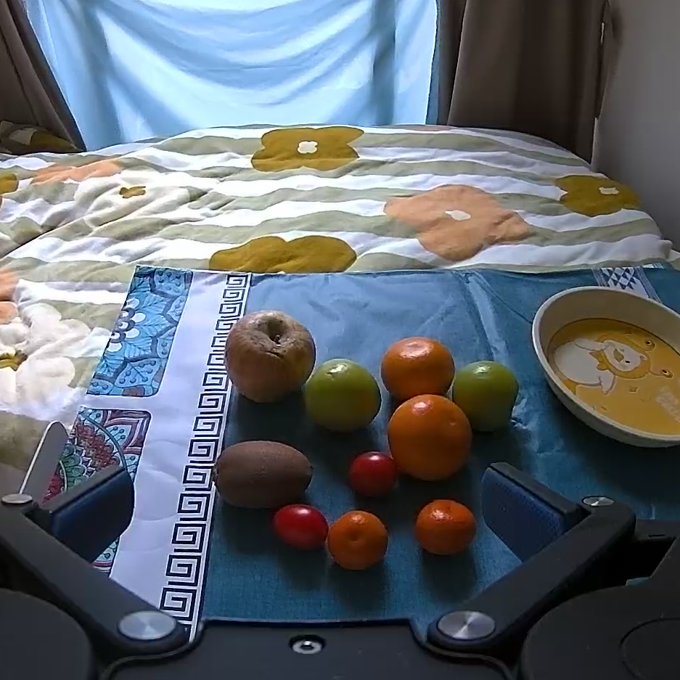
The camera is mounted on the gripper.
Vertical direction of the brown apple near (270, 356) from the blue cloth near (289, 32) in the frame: down
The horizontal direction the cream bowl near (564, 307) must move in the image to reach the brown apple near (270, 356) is left.
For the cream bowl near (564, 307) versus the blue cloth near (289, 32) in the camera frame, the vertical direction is down.
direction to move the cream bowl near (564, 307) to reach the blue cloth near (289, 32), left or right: left
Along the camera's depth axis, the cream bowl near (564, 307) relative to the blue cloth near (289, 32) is closer.
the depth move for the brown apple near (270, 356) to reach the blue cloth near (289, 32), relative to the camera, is farther
